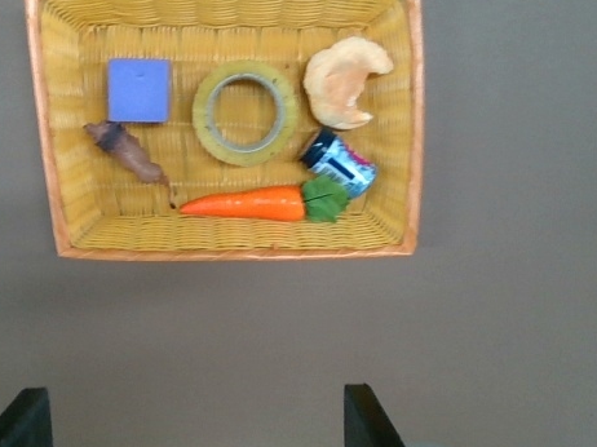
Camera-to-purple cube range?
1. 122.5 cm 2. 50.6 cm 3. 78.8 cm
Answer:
2
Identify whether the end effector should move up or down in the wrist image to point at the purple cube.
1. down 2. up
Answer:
2
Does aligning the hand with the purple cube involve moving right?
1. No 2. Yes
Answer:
1
